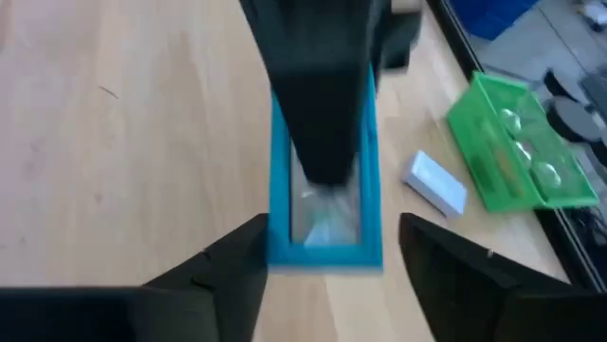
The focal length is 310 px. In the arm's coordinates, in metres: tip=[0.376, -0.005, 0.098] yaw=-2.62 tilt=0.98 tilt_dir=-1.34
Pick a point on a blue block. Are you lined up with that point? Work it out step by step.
Blue block: pixel (289, 253)
Where the gripper would land if lowered vertically: (335, 225)
Error right in the image ≈ -0.018 m
Error up in the image ≈ -0.014 m
Image right, in the arm's axes = (cos(yaw), sin(yaw)) = (cos(-2.62), sin(-2.62)) = (-0.867, -0.498)
Image up, in the arm's axes = (-sin(yaw), cos(yaw)) = (0.498, -0.867)
Move = error right × image right + error up × image up = -0.018 × (-0.867, -0.498) + (-0.014) × (0.498, -0.867) = (0.009, 0.021) m
Goal = tip + move = (0.376, -0.005) + (0.009, 0.021) = (0.385, 0.016) m
Length of the move = √(0.009² + 0.021²) = 0.023 m
Lined up (within 0.02 m)? 0.023 ≥ 0.02, so no
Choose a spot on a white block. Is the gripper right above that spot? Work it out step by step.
White block: pixel (427, 177)
Where the gripper would land if lowered vertically: (335, 225)
Error right in the image ≈ 0.143 m
Error up in the image ≈ 0.102 m
Image right, in the arm's axes = (cos(yaw), sin(yaw)) = (cos(-2.62), sin(-2.62)) = (-0.867, -0.498)
Image up, in the arm's axes = (-sin(yaw), cos(yaw)) = (0.498, -0.867)
Move = error right × image right + error up × image up = 0.143 × (-0.867, -0.498) + 0.102 × (0.498, -0.867) = (-0.073, -0.160) m
Goal = tip + move = (0.376, -0.005) + (-0.073, -0.160) = (0.303, -0.165) m
Length of the move = √((-0.073)² + (-0.160)²) = 0.176 m
Lined up (within 0.02 m)? 0.176 ≥ 0.02, so no
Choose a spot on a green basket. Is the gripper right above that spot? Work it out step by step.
Green basket: pixel (515, 171)
Where the gripper would land if lowered vertically: (335, 225)
Error right in the image ≈ 0.227 m
Error up in the image ≈ 0.113 m
Image right, in the arm's axes = (cos(yaw), sin(yaw)) = (cos(-2.62), sin(-2.62)) = (-0.867, -0.498)
Image up, in the arm's axes = (-sin(yaw), cos(yaw)) = (0.498, -0.867)
Move = error right × image right + error up × image up = 0.227 × (-0.867, -0.498) + 0.113 × (0.498, -0.867) = (-0.141, -0.211) m
Goal = tip + move = (0.376, -0.005) + (-0.141, -0.211) = (0.235, -0.216) m
Length of the move = √((-0.141)² + (-0.211)²) = 0.254 m
Lined up (within 0.02 m)? 0.254 ≥ 0.02, so no
